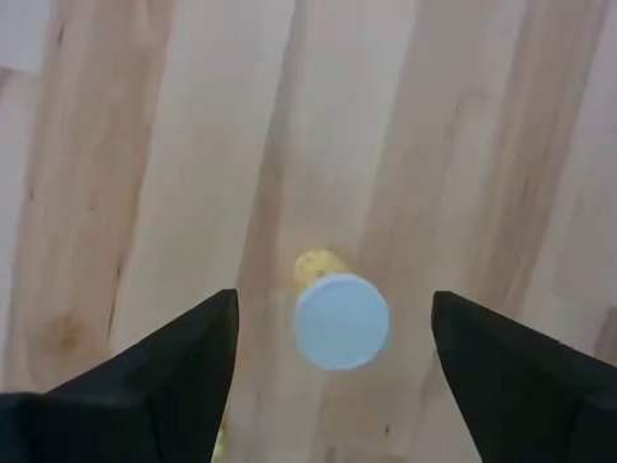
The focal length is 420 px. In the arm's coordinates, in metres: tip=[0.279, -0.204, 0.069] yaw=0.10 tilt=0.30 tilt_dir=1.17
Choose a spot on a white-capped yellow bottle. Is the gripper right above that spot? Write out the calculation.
White-capped yellow bottle: at (342, 319)
Going straight down, the gripper lands at: (333, 303)
Offset right in the picture ≈ 0.002 m
Offset up in the picture ≈ -0.004 m
Picture right, in the arm's axes = (cos(yaw), sin(yaw)) = (cos(0.10), sin(0.10)) = (0.995, 0.100)
Picture up, in the arm's axes = (-sin(yaw), cos(yaw)) = (-0.100, 0.995)
Move = offset right × picture right + offset up × picture up = 0.002 × (0.995, 0.100) + (-0.004) × (-0.100, 0.995) = (0.002, -0.004) m
Target = tip + move = (0.279, -0.204) + (0.002, -0.004) = (0.281, -0.208) m
Length of the move = √(0.002² + (-0.004)²) = 0.004 m
Lined up (within 0.02 m)? 0.004 < 0.02, so yes
